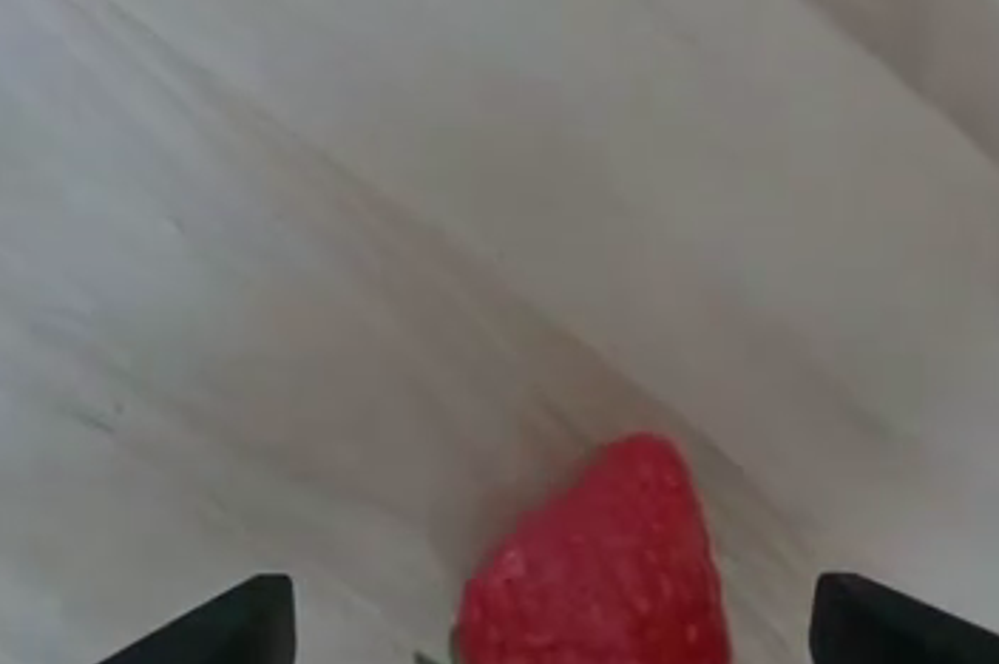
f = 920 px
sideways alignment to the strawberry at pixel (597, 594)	Right 3 millimeters.
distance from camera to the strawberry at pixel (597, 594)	99 millimeters.
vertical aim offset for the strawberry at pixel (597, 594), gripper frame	Up 8 millimeters.
